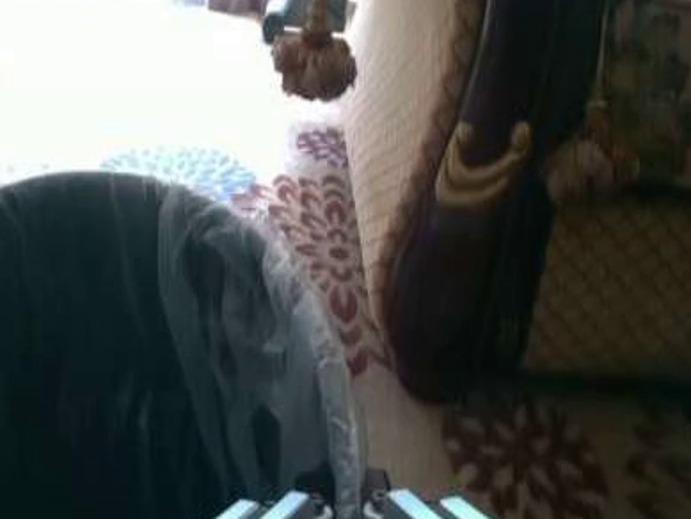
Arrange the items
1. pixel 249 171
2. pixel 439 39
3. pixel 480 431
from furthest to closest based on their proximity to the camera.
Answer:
pixel 249 171 → pixel 480 431 → pixel 439 39

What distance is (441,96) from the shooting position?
69.2 centimetres

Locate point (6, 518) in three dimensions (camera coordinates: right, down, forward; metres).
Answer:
(-0.137, 0.078, 0.220)

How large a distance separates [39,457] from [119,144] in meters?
1.20

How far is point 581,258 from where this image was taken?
0.76 meters

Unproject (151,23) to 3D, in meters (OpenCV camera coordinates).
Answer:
(-0.751, -0.680, 2.220)

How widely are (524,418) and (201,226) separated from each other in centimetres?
69.4

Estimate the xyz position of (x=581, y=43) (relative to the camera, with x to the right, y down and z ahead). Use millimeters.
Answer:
(254, -174, 653)

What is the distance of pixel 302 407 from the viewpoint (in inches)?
7.68

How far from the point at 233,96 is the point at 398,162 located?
3.328 ft

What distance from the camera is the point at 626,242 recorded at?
75.6cm

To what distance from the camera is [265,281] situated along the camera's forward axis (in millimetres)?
205

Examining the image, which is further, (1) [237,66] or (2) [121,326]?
(1) [237,66]

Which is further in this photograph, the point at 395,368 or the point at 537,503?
the point at 395,368

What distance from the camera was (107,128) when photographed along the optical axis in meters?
1.39

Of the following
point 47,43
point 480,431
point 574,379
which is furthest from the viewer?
point 47,43

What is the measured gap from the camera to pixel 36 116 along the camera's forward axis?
1.39 m

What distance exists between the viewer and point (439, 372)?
2.599ft

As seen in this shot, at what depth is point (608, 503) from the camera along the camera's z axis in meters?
0.72

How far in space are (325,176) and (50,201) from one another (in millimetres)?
1125

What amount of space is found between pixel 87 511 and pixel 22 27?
213.8 centimetres

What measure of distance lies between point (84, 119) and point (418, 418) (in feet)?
3.52

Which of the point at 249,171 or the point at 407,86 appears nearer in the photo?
the point at 407,86
